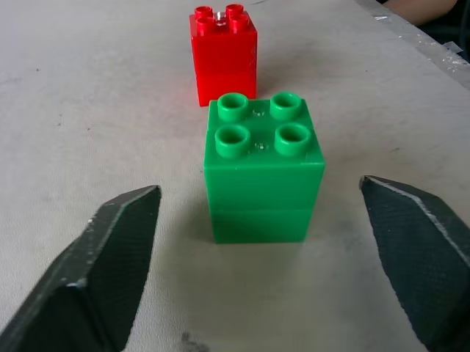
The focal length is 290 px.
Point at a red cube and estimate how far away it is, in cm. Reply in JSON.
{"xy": [224, 37], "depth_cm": 13.5}
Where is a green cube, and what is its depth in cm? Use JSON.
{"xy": [265, 163], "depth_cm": 8.1}
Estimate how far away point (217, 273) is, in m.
0.10
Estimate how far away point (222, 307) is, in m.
0.09
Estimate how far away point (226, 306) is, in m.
0.09
